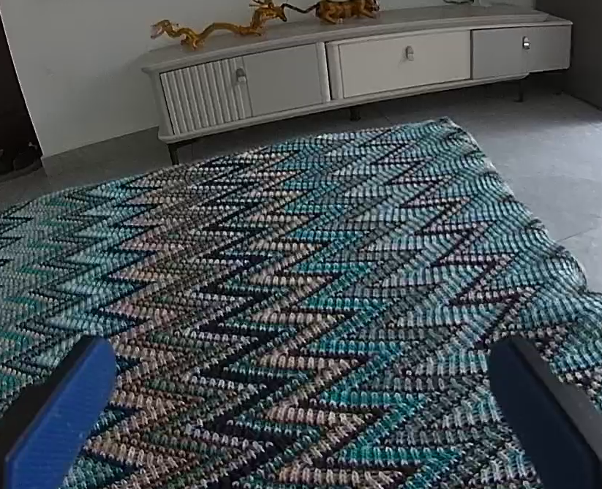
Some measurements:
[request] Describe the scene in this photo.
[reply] A large knitted-looking cloth with a zigzag pattern in teal, black, grey and beige fills most of the view, with two gripper fingers at the bottom corners. Behind it, a low pale cabinet with gold-coloured ornaments on top stands against a light wall. The floor is grey.
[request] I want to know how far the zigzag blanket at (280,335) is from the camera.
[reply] around 0.292m
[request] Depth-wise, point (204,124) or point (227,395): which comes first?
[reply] point (227,395)
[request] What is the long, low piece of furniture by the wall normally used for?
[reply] Storing things and holding a TV or decorations
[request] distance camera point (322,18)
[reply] around 1.570m
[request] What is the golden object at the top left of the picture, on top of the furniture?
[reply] A dragon-shaped ornament
